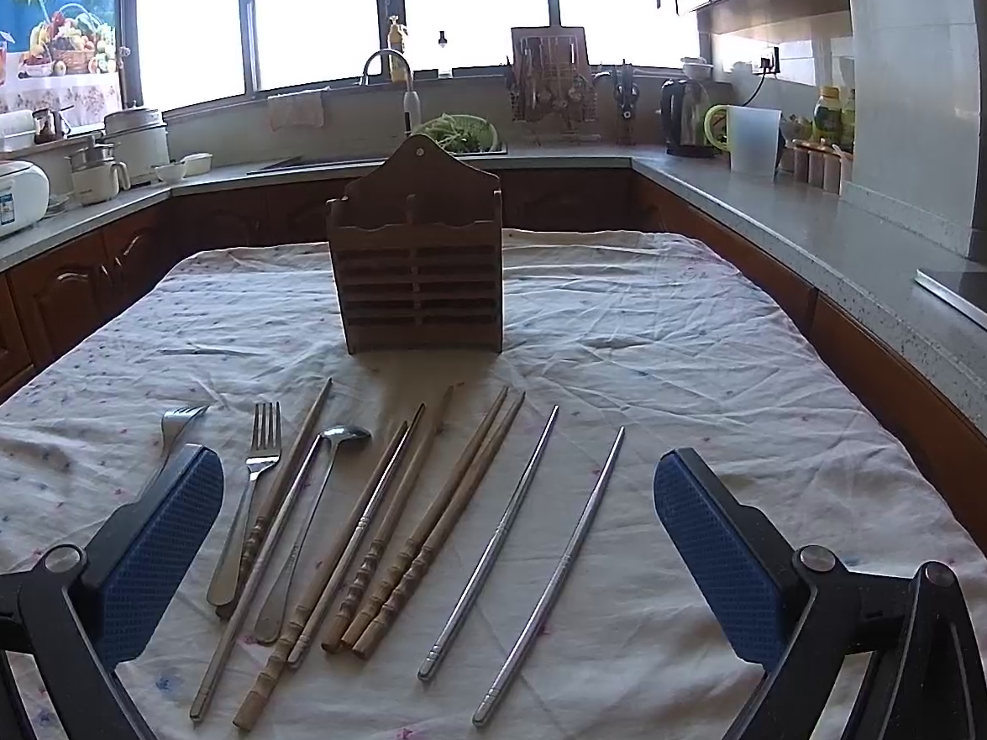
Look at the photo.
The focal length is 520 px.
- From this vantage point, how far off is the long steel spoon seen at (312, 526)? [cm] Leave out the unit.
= 26.5
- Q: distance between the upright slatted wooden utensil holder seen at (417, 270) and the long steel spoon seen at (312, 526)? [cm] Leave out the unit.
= 23.1
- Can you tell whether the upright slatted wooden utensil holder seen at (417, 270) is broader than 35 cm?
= no
